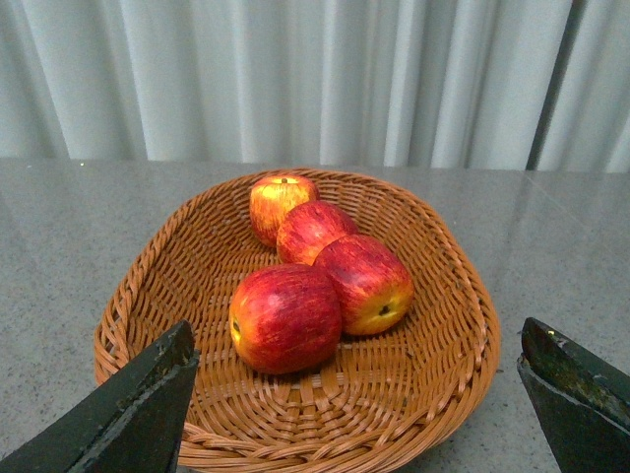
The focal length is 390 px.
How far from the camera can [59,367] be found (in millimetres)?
276

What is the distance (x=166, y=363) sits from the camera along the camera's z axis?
80 millimetres

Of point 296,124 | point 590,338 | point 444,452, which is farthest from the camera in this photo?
point 296,124

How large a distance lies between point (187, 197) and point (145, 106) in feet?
0.654

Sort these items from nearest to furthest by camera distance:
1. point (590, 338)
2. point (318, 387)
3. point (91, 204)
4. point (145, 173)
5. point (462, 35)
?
point (318, 387), point (590, 338), point (91, 204), point (462, 35), point (145, 173)

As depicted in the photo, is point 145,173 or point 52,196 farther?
point 145,173

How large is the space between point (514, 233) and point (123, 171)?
567 mm

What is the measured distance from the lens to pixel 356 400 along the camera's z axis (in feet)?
0.790

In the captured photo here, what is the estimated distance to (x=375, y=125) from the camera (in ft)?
2.135

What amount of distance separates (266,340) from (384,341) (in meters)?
0.097

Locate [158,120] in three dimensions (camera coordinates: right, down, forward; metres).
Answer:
(-0.250, -0.195, 0.627)

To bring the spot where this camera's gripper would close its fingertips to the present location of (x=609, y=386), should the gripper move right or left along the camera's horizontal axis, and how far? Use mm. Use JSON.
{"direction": "right", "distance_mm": 47}

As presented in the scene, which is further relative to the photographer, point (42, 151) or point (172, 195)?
point (42, 151)

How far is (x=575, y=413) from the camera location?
8.1 centimetres

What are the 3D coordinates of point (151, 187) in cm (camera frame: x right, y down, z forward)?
(-23.4, -7.8, 56.0)

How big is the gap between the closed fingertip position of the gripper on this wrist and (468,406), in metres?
0.109

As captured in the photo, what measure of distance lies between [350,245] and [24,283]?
31.0 centimetres

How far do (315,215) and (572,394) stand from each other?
245 millimetres

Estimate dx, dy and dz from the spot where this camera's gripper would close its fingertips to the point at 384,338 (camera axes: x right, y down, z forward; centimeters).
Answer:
(4.2, 4.9, 18.6)

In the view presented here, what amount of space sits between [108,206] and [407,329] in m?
0.409

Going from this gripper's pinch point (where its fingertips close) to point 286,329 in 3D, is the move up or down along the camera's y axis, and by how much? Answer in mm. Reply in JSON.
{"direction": "down", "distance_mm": 29}

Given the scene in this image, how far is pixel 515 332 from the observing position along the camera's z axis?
31.2 centimetres

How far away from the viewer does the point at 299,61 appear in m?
0.609

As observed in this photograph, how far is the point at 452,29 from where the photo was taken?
56.5 cm

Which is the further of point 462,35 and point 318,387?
point 462,35

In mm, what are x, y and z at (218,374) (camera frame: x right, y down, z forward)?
(-63, 86, 255)

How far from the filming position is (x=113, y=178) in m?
0.591
